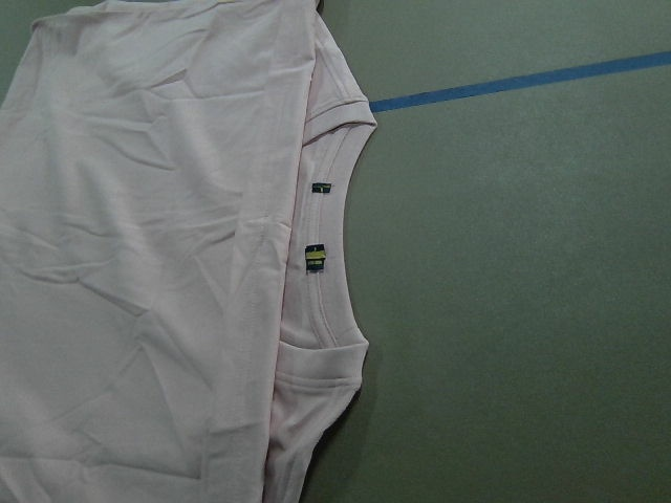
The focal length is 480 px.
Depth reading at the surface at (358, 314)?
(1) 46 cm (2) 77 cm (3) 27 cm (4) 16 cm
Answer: 3
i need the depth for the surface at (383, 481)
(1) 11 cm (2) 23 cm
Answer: 2
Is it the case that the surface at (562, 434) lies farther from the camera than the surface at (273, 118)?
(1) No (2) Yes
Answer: 1
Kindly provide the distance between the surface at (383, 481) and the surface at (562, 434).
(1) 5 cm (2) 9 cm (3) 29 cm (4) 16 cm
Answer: 2
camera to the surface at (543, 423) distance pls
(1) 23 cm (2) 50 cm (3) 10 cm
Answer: 1
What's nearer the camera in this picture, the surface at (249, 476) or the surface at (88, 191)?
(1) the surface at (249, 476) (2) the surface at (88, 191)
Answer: 1
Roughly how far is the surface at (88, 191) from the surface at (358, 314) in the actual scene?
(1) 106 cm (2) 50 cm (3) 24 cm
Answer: 3
